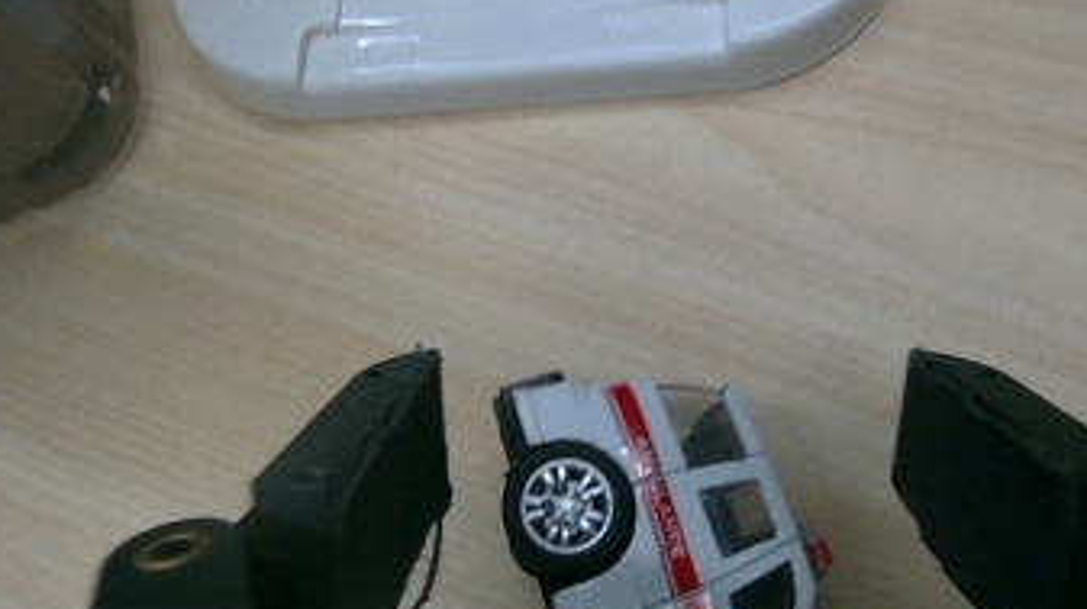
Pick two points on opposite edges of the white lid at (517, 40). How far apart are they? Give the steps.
Real size ≈ 14.8 cm
Opposite edges: (191, 40), (846, 40)
Size in the image = 846 - 191 = 655 px
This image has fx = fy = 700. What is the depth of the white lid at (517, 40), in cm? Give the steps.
Depth = focal length × real size / size in the image = 700 × 14.8 / 655 = 15.8 cm
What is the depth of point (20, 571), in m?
0.143
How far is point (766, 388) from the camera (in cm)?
13.4
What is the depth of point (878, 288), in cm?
13.6
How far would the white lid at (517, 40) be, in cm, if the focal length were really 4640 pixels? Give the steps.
Depth = focal length × real size / size in the image = 4640 × 14.8 / 655 = 104.8 cm
